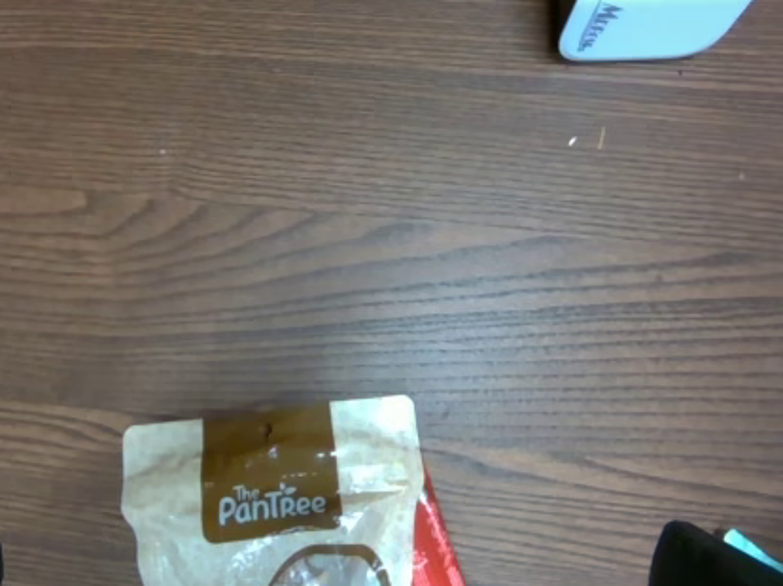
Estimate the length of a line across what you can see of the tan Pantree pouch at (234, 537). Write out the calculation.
Physical span: about 14.2 cm
Opposite edges: (137, 537), (411, 537)
Span in pixels = 411 - 137 = 274 px
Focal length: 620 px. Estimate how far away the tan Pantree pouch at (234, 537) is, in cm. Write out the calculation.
Depth = focal length * physical span / span in pixels = 620 * 14.2 / 274 = 32.1 cm
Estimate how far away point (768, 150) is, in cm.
34.3
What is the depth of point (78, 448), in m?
0.337
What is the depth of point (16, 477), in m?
0.337
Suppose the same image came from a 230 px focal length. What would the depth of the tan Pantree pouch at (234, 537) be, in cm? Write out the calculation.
Depth = focal length * physical span / span in pixels = 230 * 14.2 / 274 = 11.9 cm
